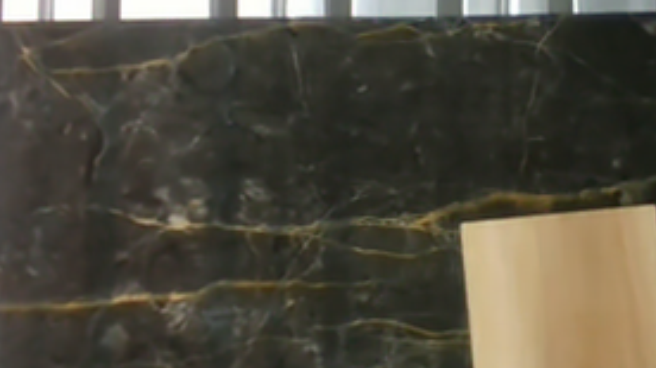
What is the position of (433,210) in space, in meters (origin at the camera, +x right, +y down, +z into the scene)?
(0.037, 0.009, 0.376)

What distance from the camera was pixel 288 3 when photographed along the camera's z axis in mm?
387

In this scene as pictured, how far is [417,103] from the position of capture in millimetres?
379

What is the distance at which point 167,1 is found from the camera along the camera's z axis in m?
0.391

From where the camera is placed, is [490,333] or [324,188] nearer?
[490,333]

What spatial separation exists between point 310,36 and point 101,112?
7.6 centimetres

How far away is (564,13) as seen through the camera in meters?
0.376

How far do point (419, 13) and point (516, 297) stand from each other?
118mm

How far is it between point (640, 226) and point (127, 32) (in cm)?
19.2

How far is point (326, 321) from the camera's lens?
0.377m

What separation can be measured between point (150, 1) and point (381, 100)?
89 mm

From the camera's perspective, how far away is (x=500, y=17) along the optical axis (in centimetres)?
37.8

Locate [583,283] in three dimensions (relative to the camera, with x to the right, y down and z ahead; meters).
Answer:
(0.075, 0.030, 0.314)

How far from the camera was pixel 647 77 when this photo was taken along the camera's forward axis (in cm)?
37.1

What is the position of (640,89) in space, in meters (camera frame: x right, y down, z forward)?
(0.111, -0.034, 0.371)

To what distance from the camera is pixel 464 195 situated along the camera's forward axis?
1.231 feet

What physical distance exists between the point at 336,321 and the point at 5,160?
0.126m

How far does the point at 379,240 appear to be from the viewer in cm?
37.7

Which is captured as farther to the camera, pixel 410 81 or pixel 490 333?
pixel 410 81

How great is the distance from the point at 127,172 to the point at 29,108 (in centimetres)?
4.0

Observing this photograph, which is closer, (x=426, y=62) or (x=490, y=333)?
(x=490, y=333)
